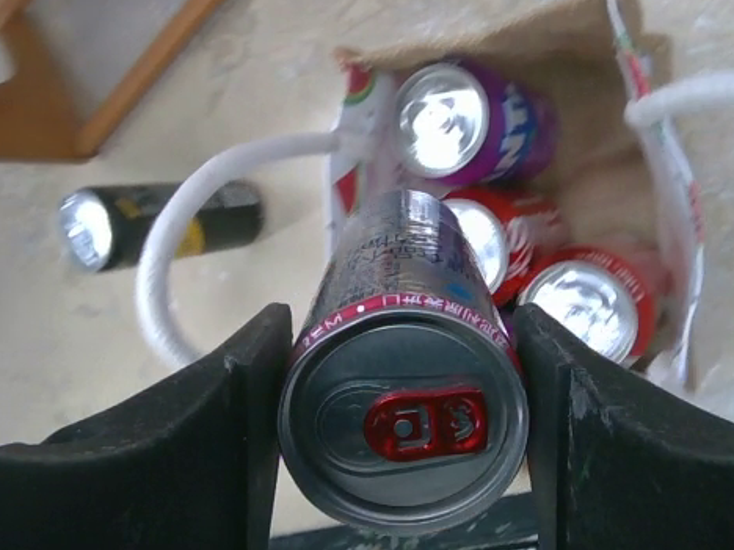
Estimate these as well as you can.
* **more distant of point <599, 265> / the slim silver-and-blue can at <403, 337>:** point <599, 265>
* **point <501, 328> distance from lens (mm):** 123
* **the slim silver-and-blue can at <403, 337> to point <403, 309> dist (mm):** 6
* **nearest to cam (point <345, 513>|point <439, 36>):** point <345, 513>
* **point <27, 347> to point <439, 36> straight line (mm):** 579
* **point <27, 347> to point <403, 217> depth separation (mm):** 533
